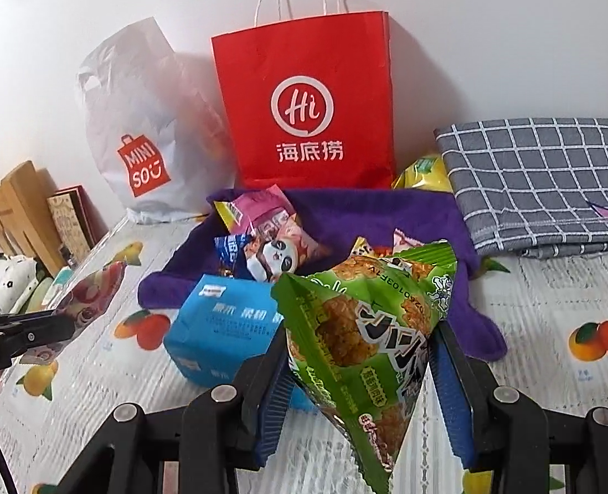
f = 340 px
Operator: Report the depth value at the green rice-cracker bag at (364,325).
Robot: about 9.6 cm
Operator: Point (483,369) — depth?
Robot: about 7.9 cm
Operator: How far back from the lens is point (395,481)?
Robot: about 19.3 cm
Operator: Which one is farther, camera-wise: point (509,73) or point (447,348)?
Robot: point (509,73)
